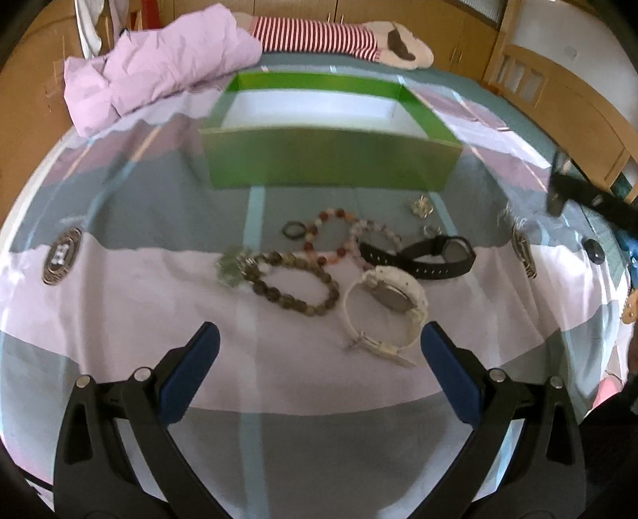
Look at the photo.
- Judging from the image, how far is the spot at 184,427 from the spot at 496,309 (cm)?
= 28.0
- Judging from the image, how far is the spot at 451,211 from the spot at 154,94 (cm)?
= 60.6
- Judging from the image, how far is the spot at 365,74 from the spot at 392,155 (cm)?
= 51.3
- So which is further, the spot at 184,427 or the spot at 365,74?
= spot at 365,74
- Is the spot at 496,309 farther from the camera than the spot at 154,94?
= no
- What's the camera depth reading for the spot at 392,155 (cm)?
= 22.3
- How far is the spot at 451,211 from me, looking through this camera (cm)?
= 25.8
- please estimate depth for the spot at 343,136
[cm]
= 20.2
